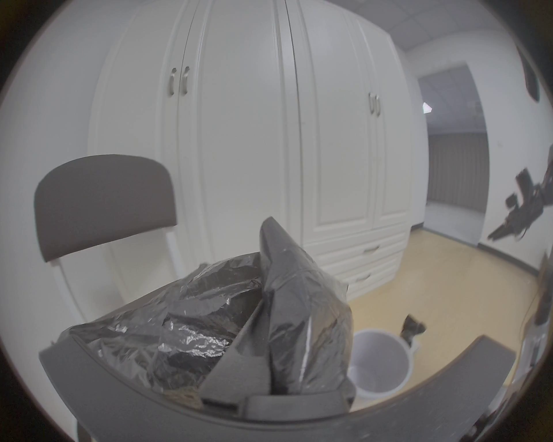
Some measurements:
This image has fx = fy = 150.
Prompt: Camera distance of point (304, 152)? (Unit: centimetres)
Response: I'd estimate 48.3 cm.

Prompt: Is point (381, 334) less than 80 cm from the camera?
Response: yes

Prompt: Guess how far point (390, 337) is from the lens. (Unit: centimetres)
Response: 32.5 cm or so.

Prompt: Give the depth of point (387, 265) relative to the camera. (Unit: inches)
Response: Looks like 31.2 in.

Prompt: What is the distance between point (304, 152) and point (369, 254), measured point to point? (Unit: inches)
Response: Roughly 23.7 in.

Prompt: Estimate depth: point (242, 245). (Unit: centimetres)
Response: Roughly 51.0 cm.

